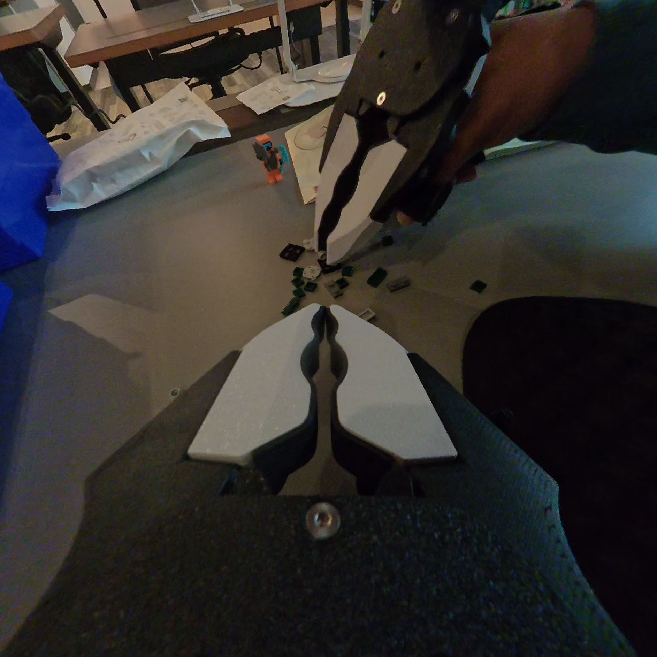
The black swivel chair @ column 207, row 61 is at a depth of 57 inches.
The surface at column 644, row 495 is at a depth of 4 inches.
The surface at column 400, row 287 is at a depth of 8 inches.
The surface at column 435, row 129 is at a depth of 6 inches.
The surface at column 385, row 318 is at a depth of 8 inches.
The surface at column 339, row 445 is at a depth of 3 inches.
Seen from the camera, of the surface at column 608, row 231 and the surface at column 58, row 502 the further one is the surface at column 608, row 231.
